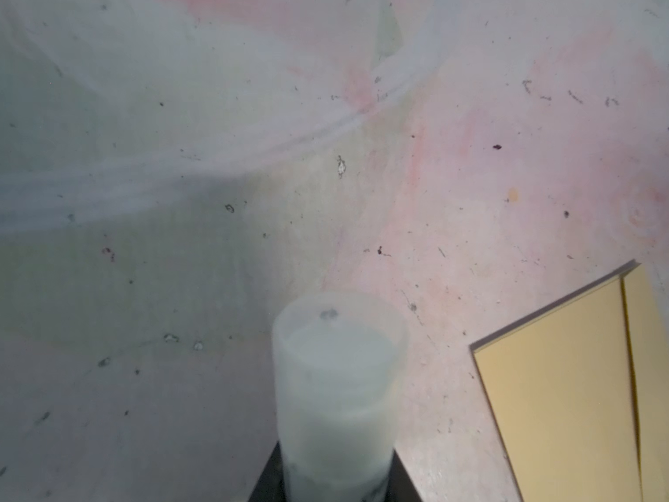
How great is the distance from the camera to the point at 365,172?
0.13 metres

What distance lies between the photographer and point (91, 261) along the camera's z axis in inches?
3.93

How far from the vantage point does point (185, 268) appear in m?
0.11

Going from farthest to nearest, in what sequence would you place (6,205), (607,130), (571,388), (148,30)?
(607,130)
(571,388)
(148,30)
(6,205)

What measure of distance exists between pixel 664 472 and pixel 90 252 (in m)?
0.28

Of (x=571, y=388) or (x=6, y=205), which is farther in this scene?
(x=571, y=388)

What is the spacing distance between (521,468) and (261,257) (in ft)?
0.47

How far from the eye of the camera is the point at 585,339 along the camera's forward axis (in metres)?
0.14

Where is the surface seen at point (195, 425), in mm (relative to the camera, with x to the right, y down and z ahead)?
(-49, 57, 99)

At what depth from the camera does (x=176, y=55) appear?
118mm

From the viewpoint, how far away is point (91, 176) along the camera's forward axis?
10.4cm

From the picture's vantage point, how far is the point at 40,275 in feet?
0.31

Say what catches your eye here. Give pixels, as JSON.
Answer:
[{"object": "white glue stick", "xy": [339, 377]}]

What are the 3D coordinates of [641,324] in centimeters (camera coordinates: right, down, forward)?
(15.9, 3.6, 15.3)

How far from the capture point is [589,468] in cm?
13.3

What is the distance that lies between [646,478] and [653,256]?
0.347 feet

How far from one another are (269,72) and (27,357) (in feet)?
0.42

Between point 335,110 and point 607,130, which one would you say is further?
point 607,130
